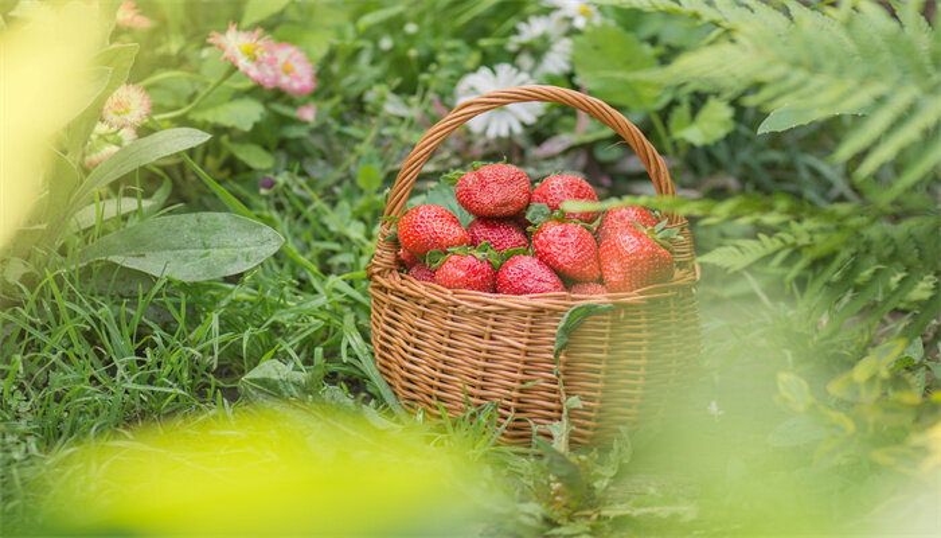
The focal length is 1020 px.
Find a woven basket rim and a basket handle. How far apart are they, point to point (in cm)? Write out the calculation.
Woven basket rim: pixel (547, 297), depth: about 51.0 cm
Basket handle: pixel (500, 101), depth: about 54.3 cm
Difference in the image plane: about 10.6 cm
Depth difference = 54.3 - 51.0 = 3.3 cm
Total distance = sqrt(difference in the image plane^2 + depth difference^2) = sqrt(10.6^2 + 3.3^2) = 11.1 cm
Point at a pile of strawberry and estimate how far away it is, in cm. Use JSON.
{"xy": [533, 240], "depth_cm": 54.8}
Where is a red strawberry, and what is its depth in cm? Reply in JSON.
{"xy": [494, 191], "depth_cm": 56.0}
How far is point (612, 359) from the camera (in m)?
0.518
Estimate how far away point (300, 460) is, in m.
0.508
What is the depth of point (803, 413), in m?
0.465
